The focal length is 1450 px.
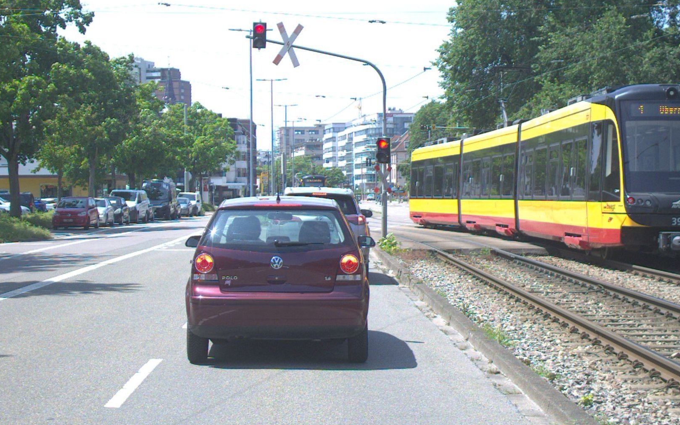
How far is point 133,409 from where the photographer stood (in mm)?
10177

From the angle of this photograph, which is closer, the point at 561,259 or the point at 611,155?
the point at 611,155

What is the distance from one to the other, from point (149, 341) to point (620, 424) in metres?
6.52

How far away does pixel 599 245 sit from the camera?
1161 inches

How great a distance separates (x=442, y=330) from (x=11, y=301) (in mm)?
6506

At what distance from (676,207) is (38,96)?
37288 mm

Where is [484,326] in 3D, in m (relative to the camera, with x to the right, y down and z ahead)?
(1.55, 1.21, 15.55)

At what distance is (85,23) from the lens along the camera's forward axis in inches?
2506

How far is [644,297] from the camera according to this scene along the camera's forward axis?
20.5 meters

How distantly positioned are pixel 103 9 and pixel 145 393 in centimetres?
5469

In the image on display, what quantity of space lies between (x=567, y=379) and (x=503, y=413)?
1598mm

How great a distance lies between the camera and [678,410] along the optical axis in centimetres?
1044

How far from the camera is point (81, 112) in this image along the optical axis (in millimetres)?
74420

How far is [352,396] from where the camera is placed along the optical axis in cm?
1085

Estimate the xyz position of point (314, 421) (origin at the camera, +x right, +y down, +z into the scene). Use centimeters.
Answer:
(-17, 138, 963)

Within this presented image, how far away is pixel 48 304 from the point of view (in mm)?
19273

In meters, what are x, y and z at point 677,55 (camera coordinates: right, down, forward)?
(18.58, -8.60, 79.93)

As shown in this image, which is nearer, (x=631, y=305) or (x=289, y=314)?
(x=289, y=314)

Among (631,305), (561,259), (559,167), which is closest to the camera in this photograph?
(631,305)

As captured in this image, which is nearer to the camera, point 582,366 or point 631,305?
point 582,366

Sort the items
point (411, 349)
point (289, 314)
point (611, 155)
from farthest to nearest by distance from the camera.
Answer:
point (611, 155)
point (411, 349)
point (289, 314)

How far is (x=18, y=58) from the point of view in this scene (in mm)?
53129

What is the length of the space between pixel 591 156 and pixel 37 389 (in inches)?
828
